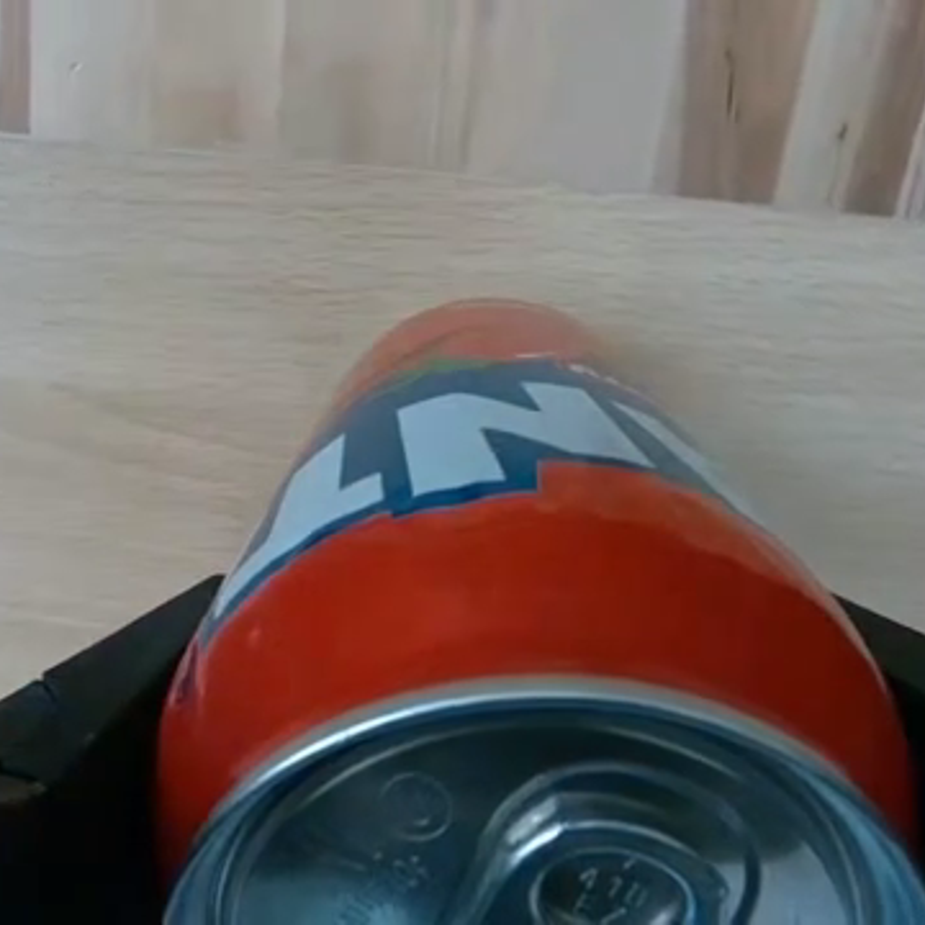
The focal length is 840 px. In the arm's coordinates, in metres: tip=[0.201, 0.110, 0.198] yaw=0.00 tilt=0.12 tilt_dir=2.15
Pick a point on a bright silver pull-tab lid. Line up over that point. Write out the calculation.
Bright silver pull-tab lid: at (525, 805)
Going straight down, the gripper lands at: (495, 614)
Gap right in the image ≈ 0.001 m
Gap up in the image ≈ 0.007 m (measured in the arm's xy plane; from this camera angle, the point appears below the landing spot)
Image right, in the arm's axes = (cos(yaw), sin(yaw)) = (cos(0.00), sin(0.00)) = (1.000, 0.000)
Image up, in the arm's axes = (-sin(yaw), cos(yaw)) = (0.000, 1.000)
Move = gap right × image right + gap up × image up = 0.001 × (1.000, 0.000) + 0.007 × (0.000, 1.000) = (0.001, 0.007) m
New position = tip + move = (0.201, 0.110) + (0.001, 0.007) = (0.202, 0.117) m
Distance to move = √(0.001² + 0.007²) = 0.007 m
Lined up before the move (within 0.02 m)? 0.007 < 0.02, so yes
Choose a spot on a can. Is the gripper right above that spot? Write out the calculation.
Can: at (530, 715)
Going straight down, the gripper lands at: (495, 614)
Gap right in the image ≈ 0.001 m
Gap up in the image ≈ 0.016 m (measured in the arm's xy plane; from this camera angle, the point appears below the landing spot)
Image right, in the arm's axes = (cos(yaw), sin(yaw)) = (cos(0.00), sin(0.00)) = (1.000, 0.000)
Image up, in the arm's axes = (-sin(yaw), cos(yaw)) = (0.000, 1.000)
Move = gap right × image right + gap up × image up = 0.001 × (1.000, 0.000) + 0.016 × (0.000, 1.000) = (0.001, 0.016) m
New position = tip + move = (0.201, 0.110) + (0.001, 0.016) = (0.202, 0.126) m
Distance to move = √(0.001² + 0.016²) = 0.016 m
Lined up (within 0.02 m)? 0.016 < 0.02, so yes
